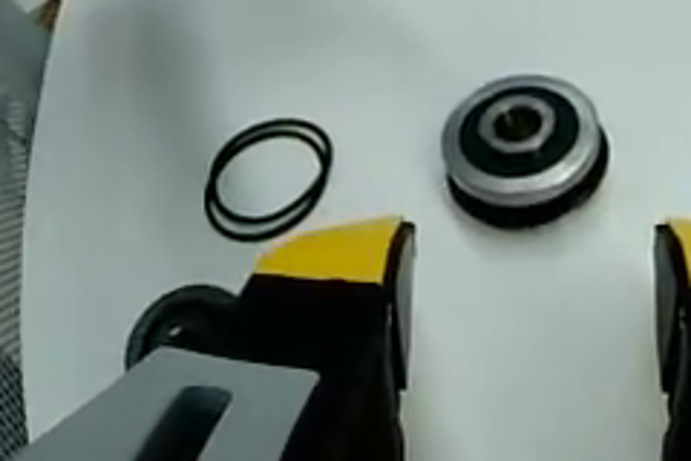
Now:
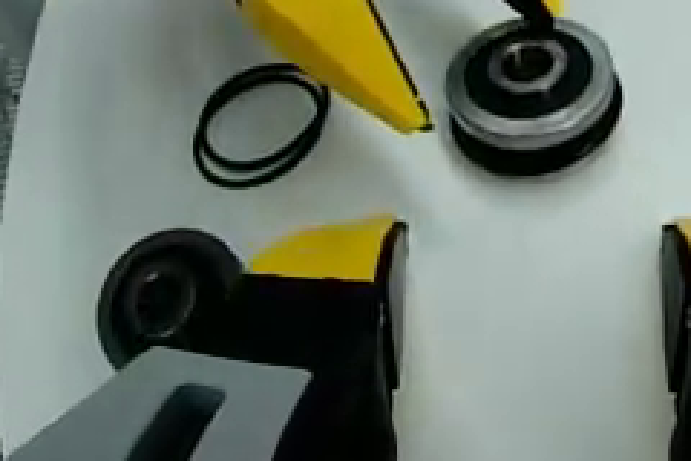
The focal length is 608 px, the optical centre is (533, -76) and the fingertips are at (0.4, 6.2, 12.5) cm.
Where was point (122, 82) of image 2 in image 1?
[132, 133]
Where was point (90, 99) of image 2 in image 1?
[102, 146]
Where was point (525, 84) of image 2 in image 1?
[516, 144]
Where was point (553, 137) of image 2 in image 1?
[544, 193]
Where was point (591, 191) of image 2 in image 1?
[581, 239]
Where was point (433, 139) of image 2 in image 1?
[433, 193]
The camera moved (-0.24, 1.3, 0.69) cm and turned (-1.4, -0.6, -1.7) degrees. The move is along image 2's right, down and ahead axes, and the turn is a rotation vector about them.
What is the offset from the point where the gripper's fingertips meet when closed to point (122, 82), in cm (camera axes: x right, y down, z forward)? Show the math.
Same point in image 1: (132, 133)
Lens distortion: too large to triangulate
Estimated depth ≈ 17.9 cm
Right of the camera ≈ -14.9 cm
Down from the camera ≈ 5.7 cm
Offset = (right, down, depth) - fingertips = (-14.9, 5.7, 17.9) - (0.4, 6.2, 12.5) = (-15.3, -0.5, 5.4) cm
Would closing now pinch that exact spot? no
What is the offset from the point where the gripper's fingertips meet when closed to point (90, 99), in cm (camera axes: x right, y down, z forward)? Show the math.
Same point in image 1: (102, 146)
Lens distortion: too large to triangulate
Estimated depth ≈ 17.1 cm
Right of the camera ≈ -16.0 cm
Down from the camera ≈ 6.3 cm
Offset = (right, down, depth) - fingertips = (-16.0, 6.3, 17.1) - (0.4, 6.2, 12.5) = (-16.4, 0.1, 4.6) cm
Would closing now pinch that exact spot? no
